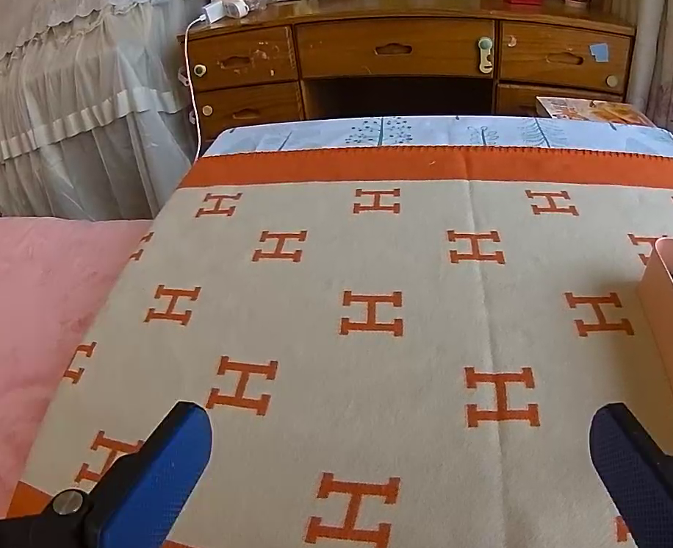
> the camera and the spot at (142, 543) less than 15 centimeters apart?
Yep.
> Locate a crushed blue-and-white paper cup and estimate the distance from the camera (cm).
Crushed blue-and-white paper cup not found.
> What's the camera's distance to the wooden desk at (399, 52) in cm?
98.9 centimeters.
